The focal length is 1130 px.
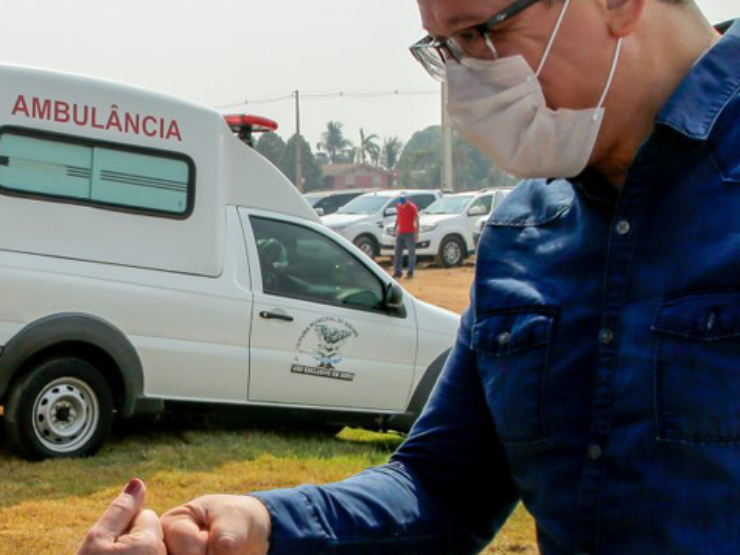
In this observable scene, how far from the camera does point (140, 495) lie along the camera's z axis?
2.01 m

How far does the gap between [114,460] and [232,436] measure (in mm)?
1125

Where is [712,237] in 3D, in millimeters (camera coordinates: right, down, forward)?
(471, -57, 1583)

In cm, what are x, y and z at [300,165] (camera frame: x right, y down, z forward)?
(-430, -694, 6943)

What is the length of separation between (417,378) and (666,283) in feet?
23.7

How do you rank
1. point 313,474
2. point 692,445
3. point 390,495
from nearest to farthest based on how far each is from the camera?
1. point 692,445
2. point 390,495
3. point 313,474

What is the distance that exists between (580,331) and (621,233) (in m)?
0.16

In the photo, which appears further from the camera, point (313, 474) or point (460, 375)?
point (313, 474)

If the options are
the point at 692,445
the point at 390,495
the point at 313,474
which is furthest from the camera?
the point at 313,474

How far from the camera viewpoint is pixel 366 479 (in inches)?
81.5

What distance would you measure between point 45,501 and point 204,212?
239 cm

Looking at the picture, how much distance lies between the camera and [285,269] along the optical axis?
8476 millimetres

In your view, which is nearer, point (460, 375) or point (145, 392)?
point (460, 375)

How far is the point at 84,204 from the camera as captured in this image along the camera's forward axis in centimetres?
770

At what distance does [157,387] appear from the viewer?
7882 mm

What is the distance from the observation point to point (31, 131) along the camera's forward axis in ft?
24.7

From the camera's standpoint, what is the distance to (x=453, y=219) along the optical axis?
24.1 meters

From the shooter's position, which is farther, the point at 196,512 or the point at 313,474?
the point at 313,474

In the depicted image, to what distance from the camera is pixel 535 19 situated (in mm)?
1762

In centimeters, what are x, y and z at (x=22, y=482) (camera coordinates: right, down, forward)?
(-220, 130, 712)

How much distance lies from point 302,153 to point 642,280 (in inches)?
2936

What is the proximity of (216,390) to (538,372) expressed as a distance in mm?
6526

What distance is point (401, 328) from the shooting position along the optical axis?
28.8ft
